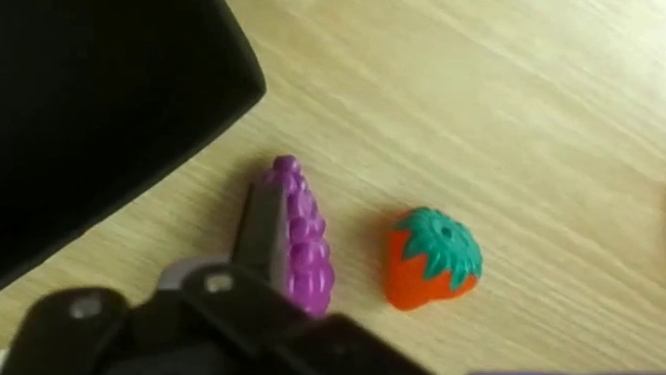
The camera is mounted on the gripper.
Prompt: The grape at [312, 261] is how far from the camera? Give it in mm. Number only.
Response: 321

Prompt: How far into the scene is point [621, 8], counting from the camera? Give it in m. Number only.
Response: 0.37

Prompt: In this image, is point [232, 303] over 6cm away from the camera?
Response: Yep

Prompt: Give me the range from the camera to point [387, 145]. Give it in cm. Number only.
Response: 36

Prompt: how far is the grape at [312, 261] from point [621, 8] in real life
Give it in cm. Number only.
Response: 20

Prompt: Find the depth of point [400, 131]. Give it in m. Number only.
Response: 0.36

